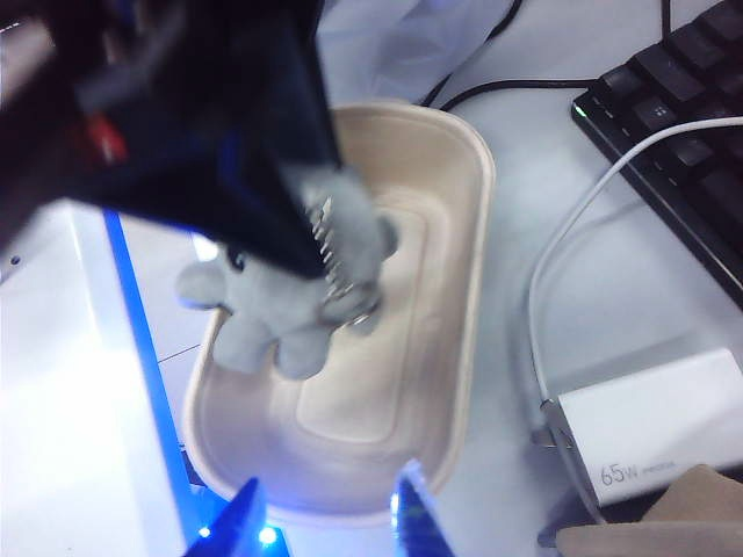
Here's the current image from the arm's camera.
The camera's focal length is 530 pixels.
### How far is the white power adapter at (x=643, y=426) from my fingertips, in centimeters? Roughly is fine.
Close to 15 centimeters.

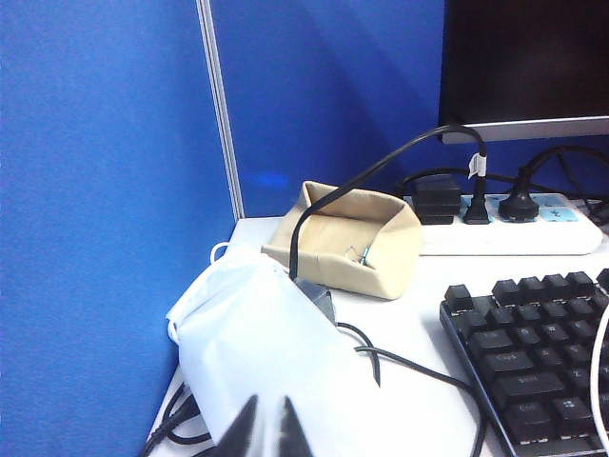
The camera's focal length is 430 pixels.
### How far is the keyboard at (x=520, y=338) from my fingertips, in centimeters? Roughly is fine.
Close to 25 centimeters.

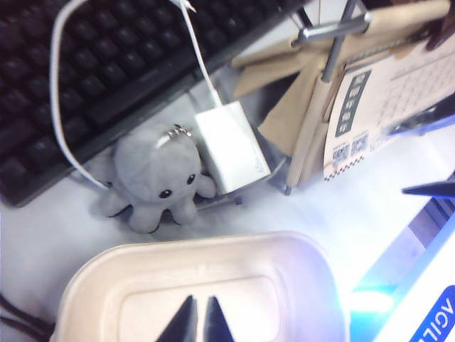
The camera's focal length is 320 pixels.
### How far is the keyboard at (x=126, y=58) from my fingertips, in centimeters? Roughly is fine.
Close to 22 centimeters.

